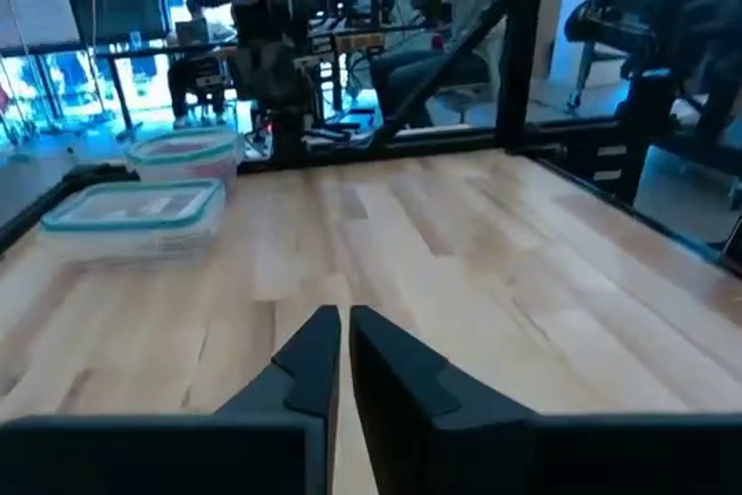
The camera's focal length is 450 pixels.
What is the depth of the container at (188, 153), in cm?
70.5
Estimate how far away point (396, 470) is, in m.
0.070
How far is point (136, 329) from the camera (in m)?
0.388
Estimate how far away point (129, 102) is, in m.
3.442
